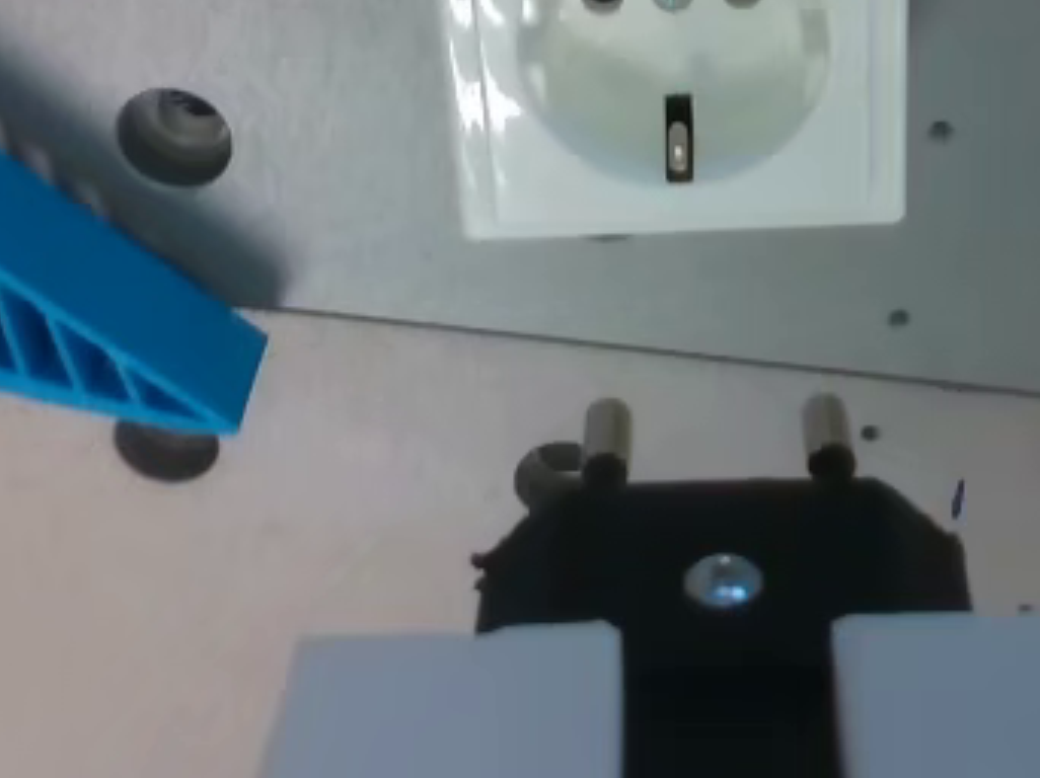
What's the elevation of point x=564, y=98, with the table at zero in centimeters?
It's 4.6 centimetres up.
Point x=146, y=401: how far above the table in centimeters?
It's 3.1 centimetres up.
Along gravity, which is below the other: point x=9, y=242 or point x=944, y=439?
Point x=944, y=439 is lower.
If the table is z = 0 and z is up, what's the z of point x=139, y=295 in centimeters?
Its height is 1.8 centimetres.
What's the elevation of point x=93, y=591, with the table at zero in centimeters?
Its height is 0.0 centimetres.
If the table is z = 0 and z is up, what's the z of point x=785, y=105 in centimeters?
Its height is 4.4 centimetres.
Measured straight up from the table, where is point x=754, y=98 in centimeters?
It's 4.0 centimetres up.
